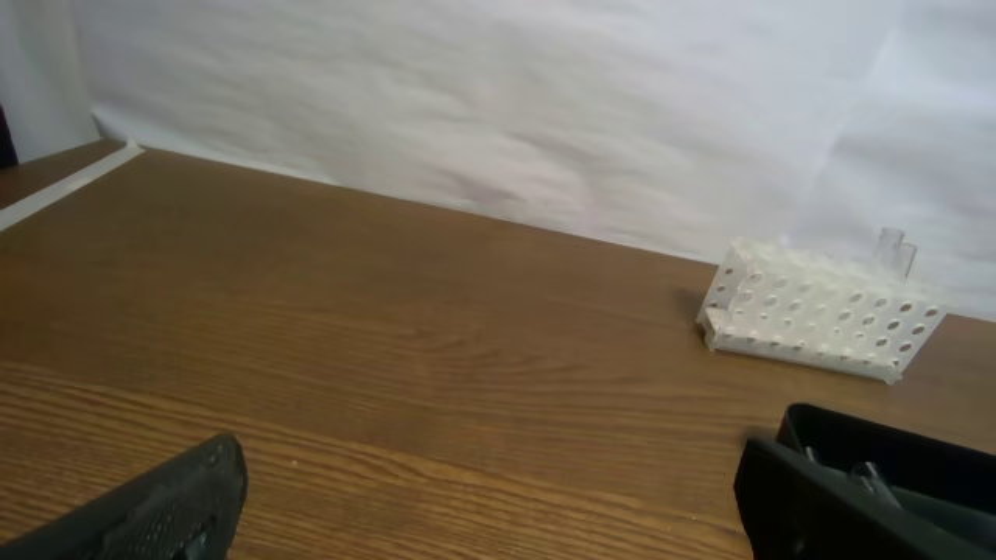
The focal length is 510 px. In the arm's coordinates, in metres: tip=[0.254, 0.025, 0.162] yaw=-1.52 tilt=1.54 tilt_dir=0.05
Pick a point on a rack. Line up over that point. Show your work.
Rack: at (820, 308)
Where the gripper would land: below the image
Offset right in the image ≈ 0.292 m
Offset up in the image ≈ 0.325 m
Image right, in the arm's axes = (cos(yaw), sin(yaw)) = (cos(-1.52), sin(-1.52)) = (0.051, -0.999)
Image up, in the arm's axes = (-sin(yaw), cos(yaw)) = (0.999, 0.051)
Move = offset right × image right + offset up × image up = 0.292 × (0.051, -0.999) + 0.325 × (0.999, 0.051) = (0.340, -0.275) m
Goal = tip + move = (0.254, 0.025) + (0.340, -0.275) = (0.594, -0.250) m
Distance to move = √(0.340² + (-0.275)²) = 0.437 m
Lined up to begin with (within 0.02 m)? 0.437 ≥ 0.02, so no
